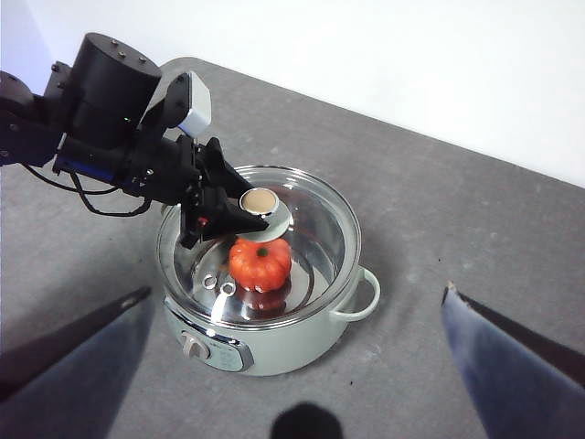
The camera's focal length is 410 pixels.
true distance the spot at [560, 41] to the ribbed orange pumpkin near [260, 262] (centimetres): 55.6
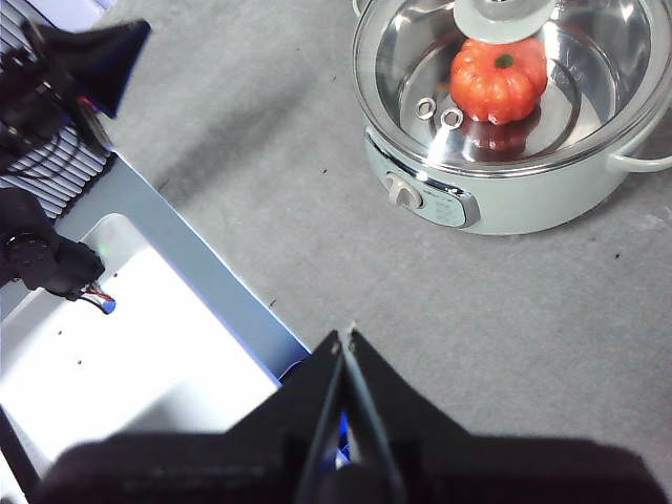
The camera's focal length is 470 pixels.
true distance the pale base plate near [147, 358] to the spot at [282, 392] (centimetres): 47.2
